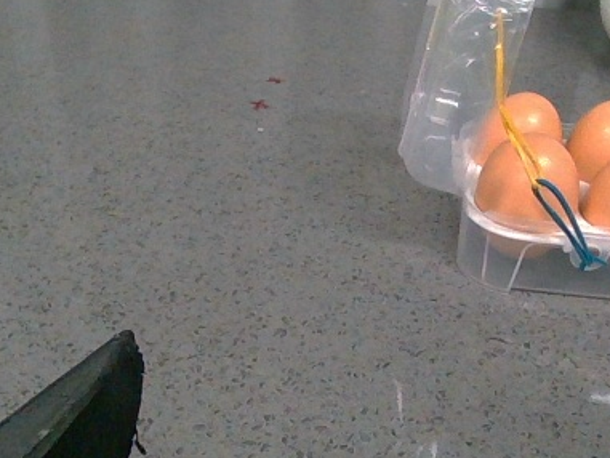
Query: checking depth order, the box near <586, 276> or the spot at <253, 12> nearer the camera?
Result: The box near <586, 276>
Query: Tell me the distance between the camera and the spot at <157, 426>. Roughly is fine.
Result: 21 cm
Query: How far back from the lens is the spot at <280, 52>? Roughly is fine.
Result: 53 cm
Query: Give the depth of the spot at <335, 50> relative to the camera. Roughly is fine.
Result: 54 cm
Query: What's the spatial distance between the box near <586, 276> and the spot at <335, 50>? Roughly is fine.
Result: 34 cm
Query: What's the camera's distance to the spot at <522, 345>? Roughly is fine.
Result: 24 cm
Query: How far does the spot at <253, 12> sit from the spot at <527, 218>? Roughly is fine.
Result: 47 cm
